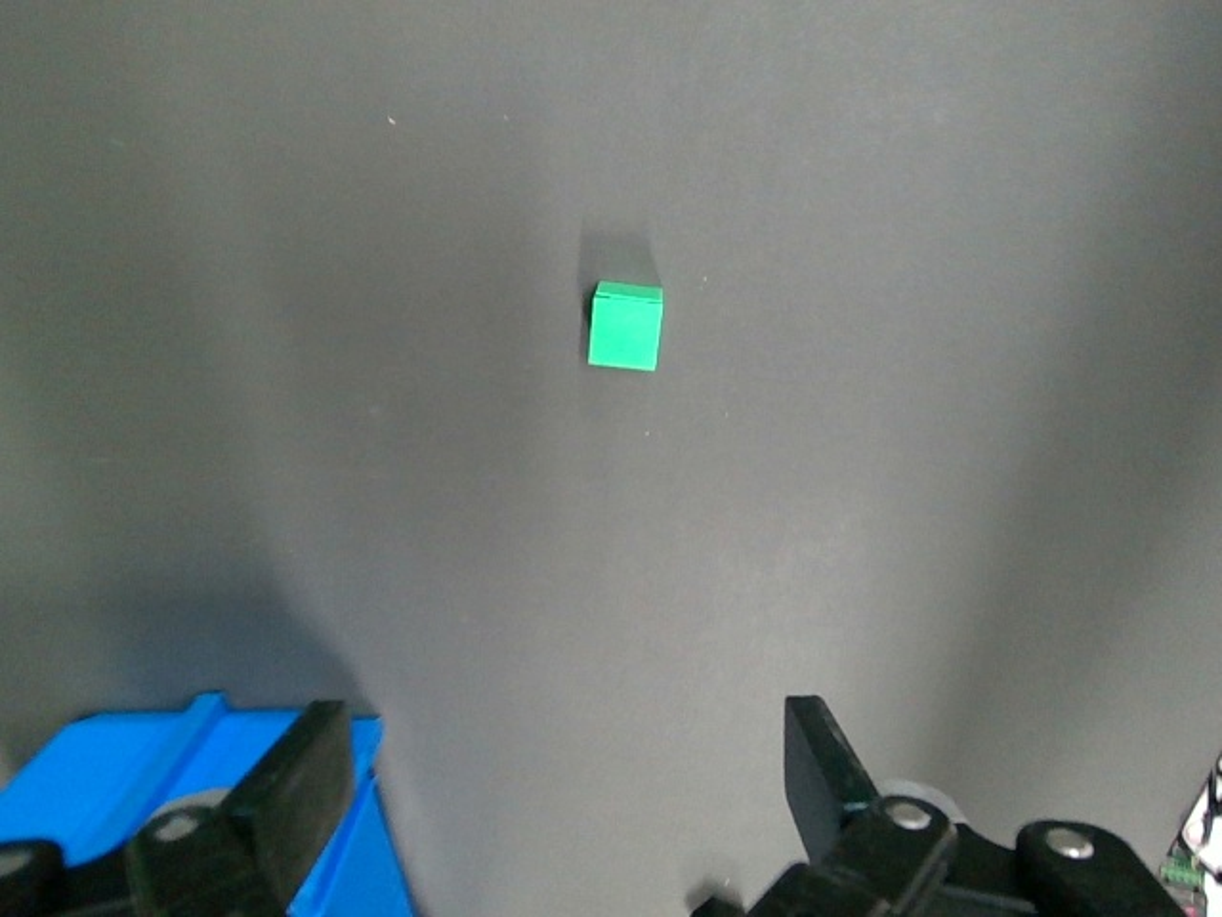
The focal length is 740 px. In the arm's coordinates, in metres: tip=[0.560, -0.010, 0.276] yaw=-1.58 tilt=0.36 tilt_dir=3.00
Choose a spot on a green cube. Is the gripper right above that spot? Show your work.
Green cube: at (625, 323)
Spot straight below the gripper: (621, 360)
Offset right in the image: about 0.004 m
Offset up in the image: about 0.028 m
Image right, in the arm's axes = (cos(yaw), sin(yaw)) = (cos(-1.58), sin(-1.58)) = (-0.009, -1.000)
Image up, in the arm's axes = (-sin(yaw), cos(yaw)) = (1.000, -0.009)
Move = offset right * image right + offset up * image up = 0.004 * (-0.009, -1.000) + 0.028 * (1.000, -0.009) = (0.028, -0.004) m
New position = tip + move = (0.560, -0.010) + (0.028, -0.004) = (0.588, -0.014) m
Distance to move = sqrt(0.028^2 + (-0.004)^2) = 0.028 m
Lined up (within 0.02 m)? 0.028 >= 0.02, so no
